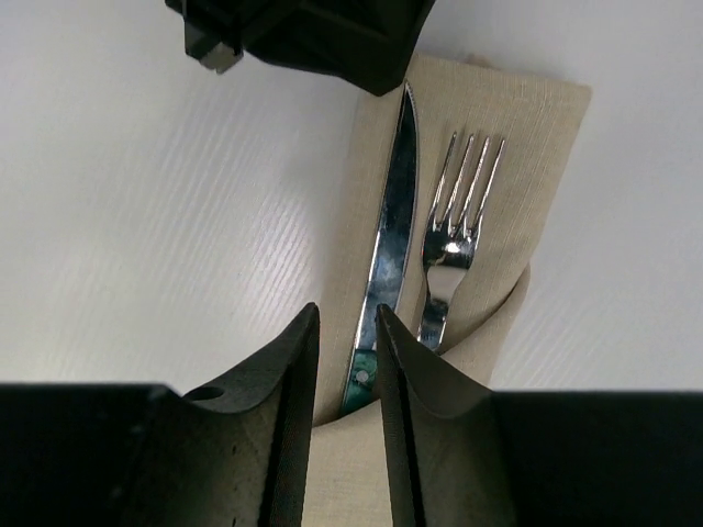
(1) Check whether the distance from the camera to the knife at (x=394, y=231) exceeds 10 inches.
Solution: No
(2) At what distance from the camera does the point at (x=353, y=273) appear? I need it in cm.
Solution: I'd say 19 centimeters.
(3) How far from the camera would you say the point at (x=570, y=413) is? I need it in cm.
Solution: Looks like 3 centimeters.
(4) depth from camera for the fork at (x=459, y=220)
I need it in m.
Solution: That's 0.19 meters.
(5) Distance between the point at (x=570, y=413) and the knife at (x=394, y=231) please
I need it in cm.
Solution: It comes to 16 centimeters.
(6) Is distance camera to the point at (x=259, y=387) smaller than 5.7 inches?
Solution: Yes
